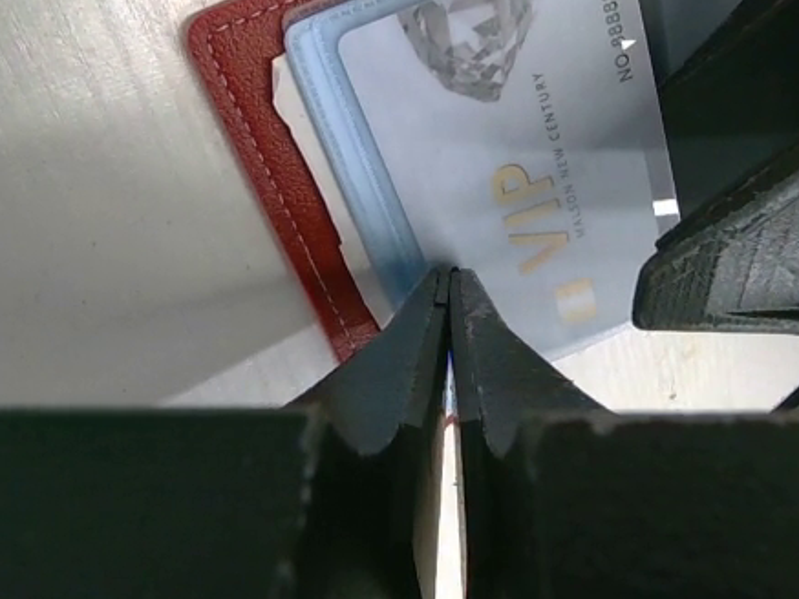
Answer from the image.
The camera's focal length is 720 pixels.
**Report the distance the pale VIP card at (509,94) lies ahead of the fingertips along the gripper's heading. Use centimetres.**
2.2 centimetres

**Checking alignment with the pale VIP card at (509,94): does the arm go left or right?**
Right

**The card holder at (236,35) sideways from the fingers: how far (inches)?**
Left 1.4 inches

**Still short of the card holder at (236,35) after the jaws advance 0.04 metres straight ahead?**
No

